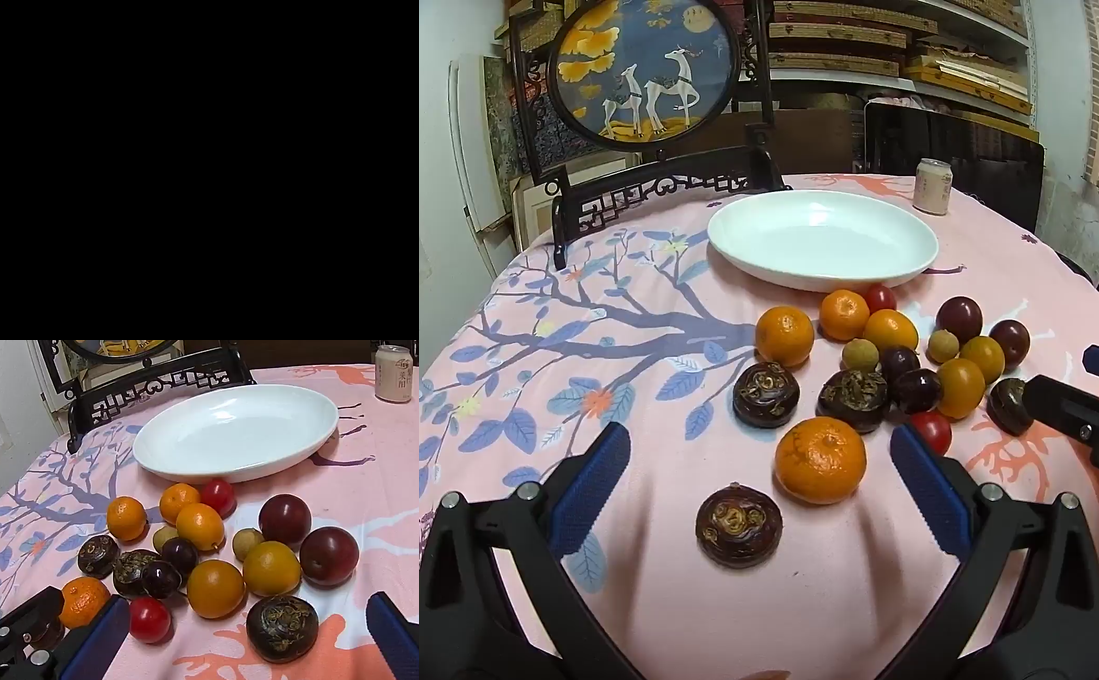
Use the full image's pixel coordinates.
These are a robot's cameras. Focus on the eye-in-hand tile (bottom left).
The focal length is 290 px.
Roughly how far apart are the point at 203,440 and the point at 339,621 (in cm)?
28.8

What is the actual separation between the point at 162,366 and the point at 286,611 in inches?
20.46

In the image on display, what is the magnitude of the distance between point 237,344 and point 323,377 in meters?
0.185

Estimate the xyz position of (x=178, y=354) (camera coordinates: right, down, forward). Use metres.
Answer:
(-0.159, -0.692, 1.139)

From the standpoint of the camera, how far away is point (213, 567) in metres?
0.173

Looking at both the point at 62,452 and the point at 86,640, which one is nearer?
the point at 86,640

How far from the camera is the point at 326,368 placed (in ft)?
1.779

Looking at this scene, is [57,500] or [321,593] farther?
[57,500]

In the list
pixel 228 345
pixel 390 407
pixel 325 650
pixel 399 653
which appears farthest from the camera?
pixel 228 345

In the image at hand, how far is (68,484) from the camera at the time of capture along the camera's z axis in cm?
40.4

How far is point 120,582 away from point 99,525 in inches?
4.43

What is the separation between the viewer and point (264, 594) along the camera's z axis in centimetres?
16.9

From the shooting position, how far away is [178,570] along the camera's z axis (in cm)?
19.5

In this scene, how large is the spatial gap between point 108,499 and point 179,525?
0.145 meters

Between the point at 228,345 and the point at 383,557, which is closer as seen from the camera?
the point at 383,557

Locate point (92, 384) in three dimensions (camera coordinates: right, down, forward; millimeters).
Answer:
(-663, -679, 1366)

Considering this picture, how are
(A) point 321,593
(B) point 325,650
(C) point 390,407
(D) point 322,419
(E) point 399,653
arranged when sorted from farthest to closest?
(C) point 390,407 → (D) point 322,419 → (A) point 321,593 → (B) point 325,650 → (E) point 399,653

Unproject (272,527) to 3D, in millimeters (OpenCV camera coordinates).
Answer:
(44, 12, 196)

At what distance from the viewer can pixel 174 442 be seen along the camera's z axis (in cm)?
38.6

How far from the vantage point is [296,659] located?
0.140 metres

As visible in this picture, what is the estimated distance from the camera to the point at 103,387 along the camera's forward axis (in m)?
0.524

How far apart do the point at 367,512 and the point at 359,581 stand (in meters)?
0.070

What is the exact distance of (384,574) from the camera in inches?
6.34
